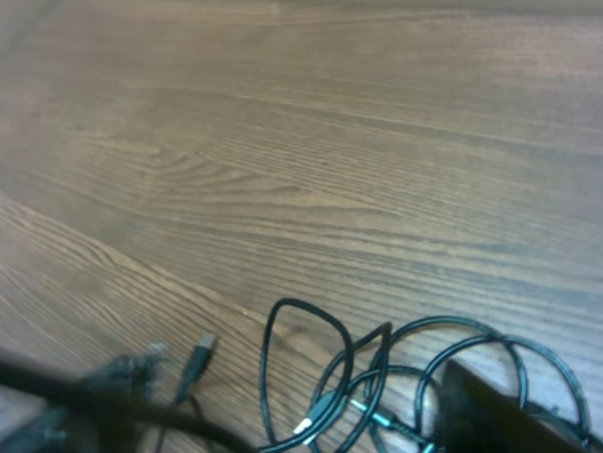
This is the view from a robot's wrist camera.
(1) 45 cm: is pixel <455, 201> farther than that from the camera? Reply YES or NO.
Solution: NO
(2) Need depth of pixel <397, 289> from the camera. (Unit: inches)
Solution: Roughly 12.7 in from the viewpoint.
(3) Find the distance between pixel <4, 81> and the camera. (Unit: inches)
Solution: 27.0 in or so.
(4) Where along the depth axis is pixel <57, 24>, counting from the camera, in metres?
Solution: Approximately 0.732 m.
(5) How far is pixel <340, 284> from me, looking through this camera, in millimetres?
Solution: Roughly 338 mm.
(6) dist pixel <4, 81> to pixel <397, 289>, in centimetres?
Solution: Straight line: 72.0 cm.
